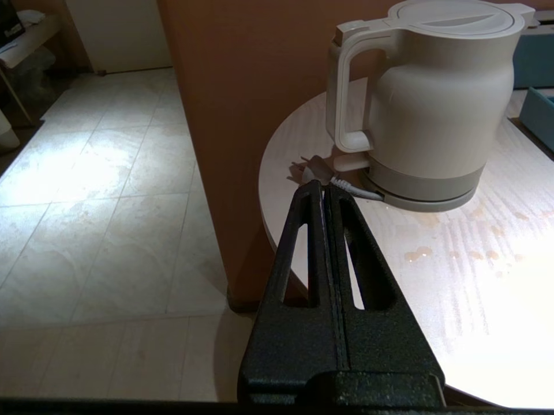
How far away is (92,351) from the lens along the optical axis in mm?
1205

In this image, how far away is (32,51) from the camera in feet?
7.517

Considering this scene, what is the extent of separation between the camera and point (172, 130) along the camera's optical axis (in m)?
2.179

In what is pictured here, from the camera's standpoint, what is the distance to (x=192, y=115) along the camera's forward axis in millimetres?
790

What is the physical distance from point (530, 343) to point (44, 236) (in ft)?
5.787

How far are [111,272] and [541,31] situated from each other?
1441 millimetres

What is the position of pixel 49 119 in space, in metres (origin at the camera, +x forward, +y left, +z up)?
(2.374, 1.400, 0.541)

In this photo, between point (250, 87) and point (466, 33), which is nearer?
point (466, 33)

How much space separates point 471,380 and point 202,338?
1.039 metres

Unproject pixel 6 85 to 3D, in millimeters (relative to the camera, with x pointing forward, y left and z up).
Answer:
(2139, 1495, 677)

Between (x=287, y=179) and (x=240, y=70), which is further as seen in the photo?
(x=240, y=70)

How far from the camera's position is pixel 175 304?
1.309 metres

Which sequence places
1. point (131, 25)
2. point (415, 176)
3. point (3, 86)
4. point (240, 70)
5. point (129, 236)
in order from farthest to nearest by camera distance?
point (131, 25) > point (3, 86) > point (129, 236) > point (240, 70) > point (415, 176)

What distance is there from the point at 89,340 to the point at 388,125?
1.225 meters

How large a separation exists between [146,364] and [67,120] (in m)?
1.804

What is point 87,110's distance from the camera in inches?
95.83

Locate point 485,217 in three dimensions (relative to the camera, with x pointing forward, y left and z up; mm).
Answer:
(424, -239, -11)

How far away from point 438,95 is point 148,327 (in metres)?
1.180

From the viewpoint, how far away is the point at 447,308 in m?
0.340

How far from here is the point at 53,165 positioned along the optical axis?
2002 millimetres

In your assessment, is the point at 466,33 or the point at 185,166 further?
the point at 185,166

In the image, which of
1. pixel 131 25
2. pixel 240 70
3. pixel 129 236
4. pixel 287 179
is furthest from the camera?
pixel 131 25

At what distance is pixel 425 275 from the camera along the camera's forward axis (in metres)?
0.370
